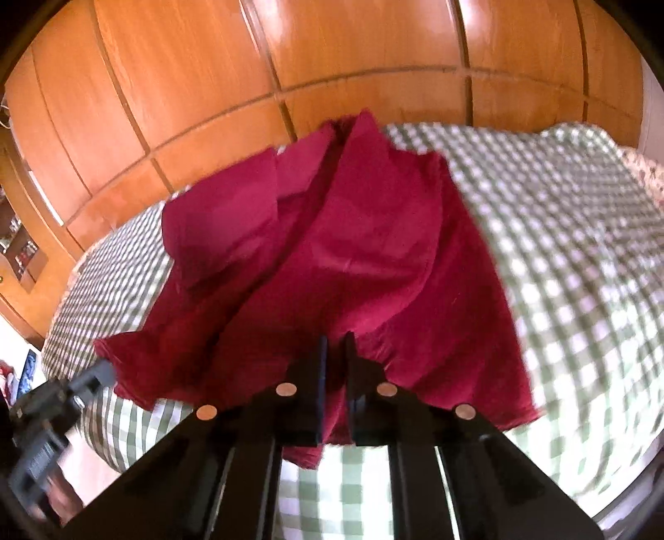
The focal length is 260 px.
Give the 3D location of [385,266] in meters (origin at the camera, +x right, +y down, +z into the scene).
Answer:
(0.048, -0.011, 0.214)

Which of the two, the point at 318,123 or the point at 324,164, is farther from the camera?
the point at 318,123

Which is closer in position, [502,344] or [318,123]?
[502,344]

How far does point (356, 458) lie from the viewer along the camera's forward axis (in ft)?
0.45

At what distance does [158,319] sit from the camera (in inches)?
9.91

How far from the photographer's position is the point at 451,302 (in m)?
0.18

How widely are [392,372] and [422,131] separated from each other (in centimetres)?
41.7

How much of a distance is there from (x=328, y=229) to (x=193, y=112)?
496 millimetres

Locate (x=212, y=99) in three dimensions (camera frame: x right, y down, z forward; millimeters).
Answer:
(-259, -396, 418)

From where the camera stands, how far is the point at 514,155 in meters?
0.31

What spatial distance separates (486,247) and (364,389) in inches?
7.60

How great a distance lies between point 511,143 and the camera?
32.4cm

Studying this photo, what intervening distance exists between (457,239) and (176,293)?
0.32 meters

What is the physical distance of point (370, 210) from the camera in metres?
0.25

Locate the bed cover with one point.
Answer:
(581, 270)

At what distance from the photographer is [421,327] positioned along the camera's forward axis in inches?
7.03

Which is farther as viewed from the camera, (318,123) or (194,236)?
(318,123)

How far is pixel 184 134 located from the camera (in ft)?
1.56
